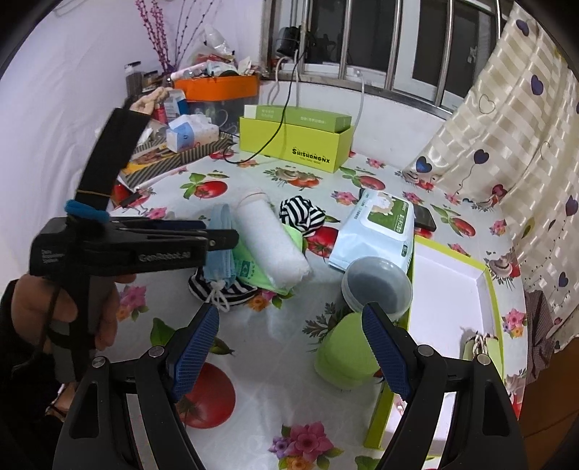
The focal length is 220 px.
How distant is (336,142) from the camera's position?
0.436 metres

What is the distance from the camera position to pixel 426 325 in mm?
217

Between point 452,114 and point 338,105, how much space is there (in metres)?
0.324

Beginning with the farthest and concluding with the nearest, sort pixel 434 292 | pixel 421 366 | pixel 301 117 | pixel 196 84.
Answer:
pixel 196 84, pixel 301 117, pixel 434 292, pixel 421 366

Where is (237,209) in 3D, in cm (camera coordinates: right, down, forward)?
(-5.7, -4.0, 23.9)

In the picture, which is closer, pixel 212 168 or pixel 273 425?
pixel 273 425

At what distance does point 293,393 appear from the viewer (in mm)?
168

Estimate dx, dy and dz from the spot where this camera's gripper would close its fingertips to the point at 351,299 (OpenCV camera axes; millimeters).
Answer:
(52, 10, 52)

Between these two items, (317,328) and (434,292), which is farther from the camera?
(434,292)

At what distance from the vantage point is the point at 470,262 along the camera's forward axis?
0.263m

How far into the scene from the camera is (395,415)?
5.72 inches

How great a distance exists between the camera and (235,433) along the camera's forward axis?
13.5 cm

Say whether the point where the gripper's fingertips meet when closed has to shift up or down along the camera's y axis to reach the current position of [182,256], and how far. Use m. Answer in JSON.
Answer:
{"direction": "up", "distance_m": 0.030}

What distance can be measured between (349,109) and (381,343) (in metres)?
0.633

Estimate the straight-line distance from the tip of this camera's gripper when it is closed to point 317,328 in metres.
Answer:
0.106

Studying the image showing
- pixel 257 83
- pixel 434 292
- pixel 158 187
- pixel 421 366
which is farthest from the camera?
pixel 257 83

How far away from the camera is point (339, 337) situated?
152 millimetres

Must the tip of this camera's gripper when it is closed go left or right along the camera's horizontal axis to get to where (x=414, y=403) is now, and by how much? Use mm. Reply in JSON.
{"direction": "right", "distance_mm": 37}

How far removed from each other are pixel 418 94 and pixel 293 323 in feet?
2.175

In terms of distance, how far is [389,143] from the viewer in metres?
0.528

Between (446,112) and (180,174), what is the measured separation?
2.218ft

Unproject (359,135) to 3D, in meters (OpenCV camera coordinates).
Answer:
(0.204, -0.320, 0.565)

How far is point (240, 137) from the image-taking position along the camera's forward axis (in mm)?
538

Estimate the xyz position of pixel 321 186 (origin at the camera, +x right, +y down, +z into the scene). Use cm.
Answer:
(6.5, -11.9, 43.3)

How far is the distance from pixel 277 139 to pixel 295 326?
43.8cm

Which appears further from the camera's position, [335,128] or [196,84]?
[196,84]

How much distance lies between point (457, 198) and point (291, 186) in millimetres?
470
